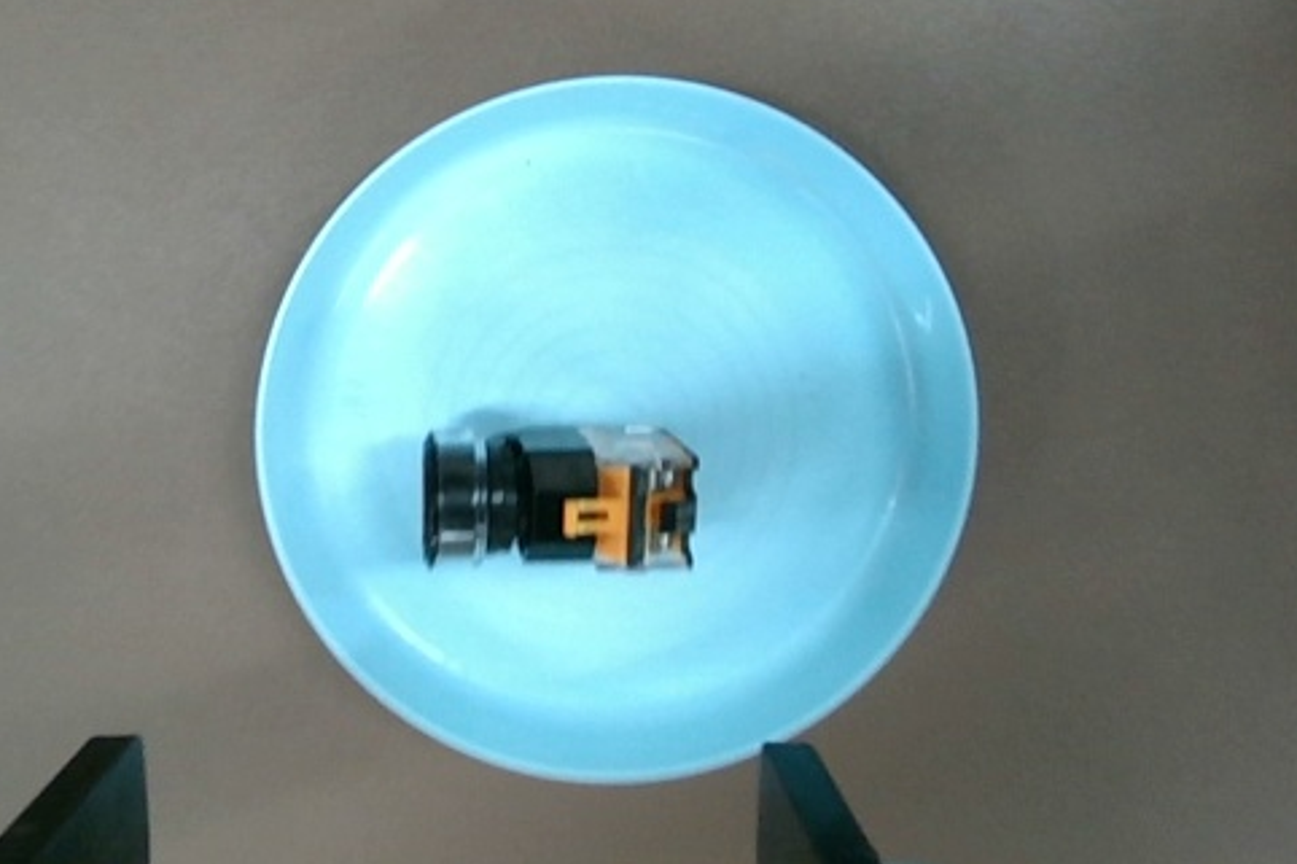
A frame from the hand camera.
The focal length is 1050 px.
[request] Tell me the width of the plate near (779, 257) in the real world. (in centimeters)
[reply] 18.6
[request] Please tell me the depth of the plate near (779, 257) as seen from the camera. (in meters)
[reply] 0.272
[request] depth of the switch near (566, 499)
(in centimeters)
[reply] 24.9
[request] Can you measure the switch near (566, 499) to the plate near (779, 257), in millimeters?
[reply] 86
